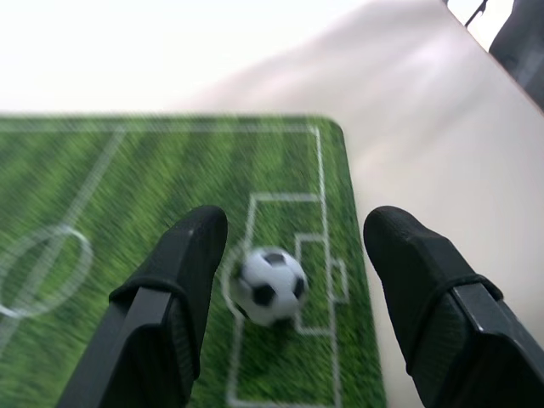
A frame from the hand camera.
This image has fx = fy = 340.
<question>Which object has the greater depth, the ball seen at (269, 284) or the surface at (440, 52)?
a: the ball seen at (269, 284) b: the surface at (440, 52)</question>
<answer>b</answer>
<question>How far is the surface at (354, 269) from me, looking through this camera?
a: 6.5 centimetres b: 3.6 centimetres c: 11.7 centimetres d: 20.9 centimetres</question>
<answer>c</answer>
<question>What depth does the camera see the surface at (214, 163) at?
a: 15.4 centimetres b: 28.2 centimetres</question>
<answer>a</answer>
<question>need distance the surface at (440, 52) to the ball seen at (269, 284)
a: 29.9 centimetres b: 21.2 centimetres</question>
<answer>b</answer>
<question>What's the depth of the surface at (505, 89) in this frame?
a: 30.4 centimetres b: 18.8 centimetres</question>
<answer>b</answer>
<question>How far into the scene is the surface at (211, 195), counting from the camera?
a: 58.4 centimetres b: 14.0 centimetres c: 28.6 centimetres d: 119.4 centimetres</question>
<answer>b</answer>
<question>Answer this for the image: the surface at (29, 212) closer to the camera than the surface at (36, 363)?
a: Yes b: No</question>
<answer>b</answer>
